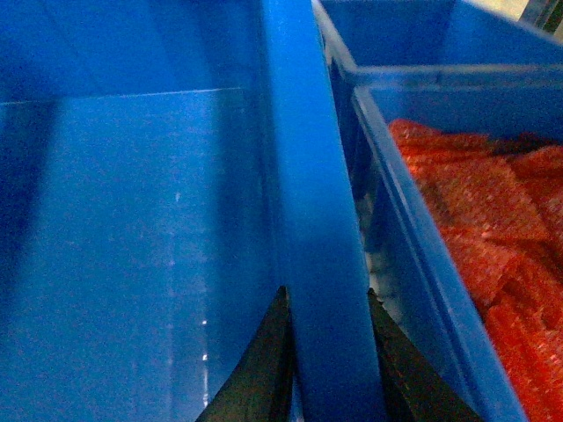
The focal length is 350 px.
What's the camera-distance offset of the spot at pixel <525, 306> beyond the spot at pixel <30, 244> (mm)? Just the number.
45

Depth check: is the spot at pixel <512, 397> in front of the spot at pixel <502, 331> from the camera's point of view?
Yes

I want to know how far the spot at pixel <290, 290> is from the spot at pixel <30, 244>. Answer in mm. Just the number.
238

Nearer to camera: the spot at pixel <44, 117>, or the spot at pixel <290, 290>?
spot at pixel <290, 290>

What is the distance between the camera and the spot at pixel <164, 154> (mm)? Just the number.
270

